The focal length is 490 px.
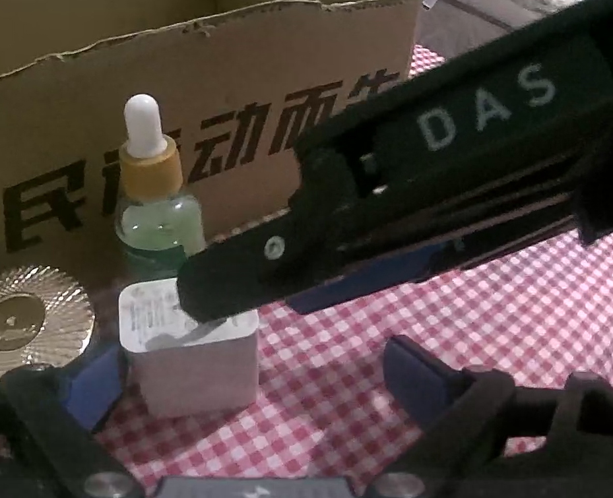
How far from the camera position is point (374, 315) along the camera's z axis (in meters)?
0.214

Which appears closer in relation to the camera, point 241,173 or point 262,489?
point 262,489

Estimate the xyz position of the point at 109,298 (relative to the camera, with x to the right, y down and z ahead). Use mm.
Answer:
(-87, 23, 208)

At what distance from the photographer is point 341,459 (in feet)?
0.546

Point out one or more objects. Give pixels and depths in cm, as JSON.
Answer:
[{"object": "checked bench", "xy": [481, 324], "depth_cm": 21.4}]

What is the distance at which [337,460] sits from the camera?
0.166 metres

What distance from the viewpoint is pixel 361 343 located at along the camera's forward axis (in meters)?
0.203

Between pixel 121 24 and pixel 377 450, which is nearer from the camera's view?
pixel 377 450

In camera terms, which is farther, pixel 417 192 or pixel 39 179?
pixel 39 179

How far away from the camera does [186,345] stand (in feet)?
0.469

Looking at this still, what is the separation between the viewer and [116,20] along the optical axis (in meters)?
0.332

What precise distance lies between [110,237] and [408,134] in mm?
157

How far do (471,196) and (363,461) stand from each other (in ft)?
0.408

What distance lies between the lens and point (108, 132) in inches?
6.51

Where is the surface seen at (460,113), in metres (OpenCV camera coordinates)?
(0.024, -0.021, 0.072)

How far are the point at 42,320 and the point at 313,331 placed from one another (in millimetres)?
109

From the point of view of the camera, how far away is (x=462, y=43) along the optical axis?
2.214ft

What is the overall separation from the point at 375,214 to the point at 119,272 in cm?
16.5
